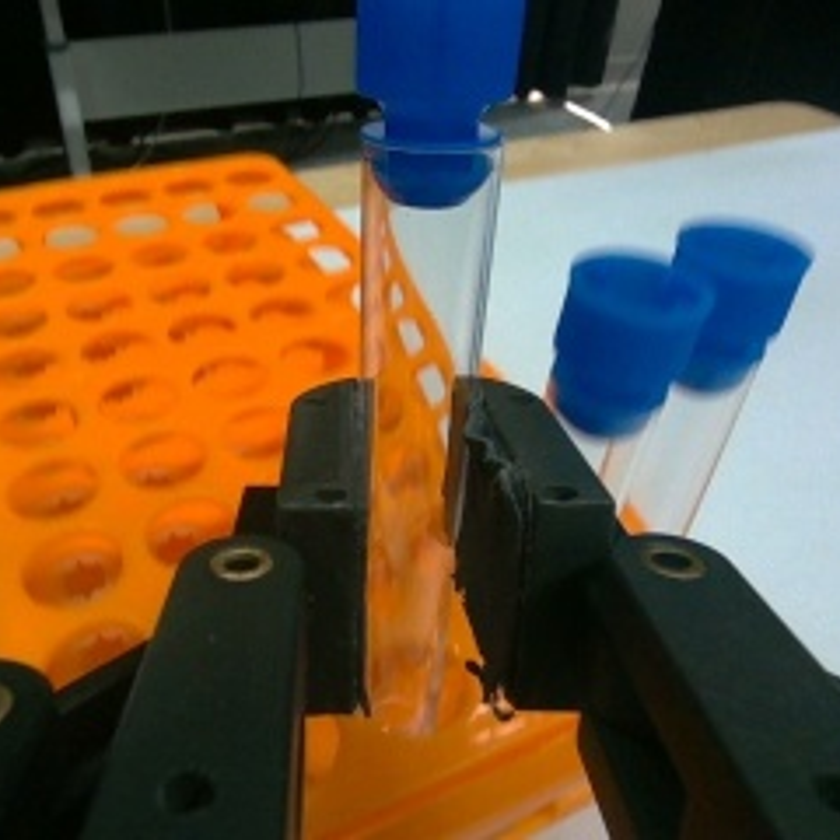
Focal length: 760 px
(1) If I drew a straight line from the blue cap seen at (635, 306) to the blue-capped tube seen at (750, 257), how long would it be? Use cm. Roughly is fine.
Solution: 2 cm
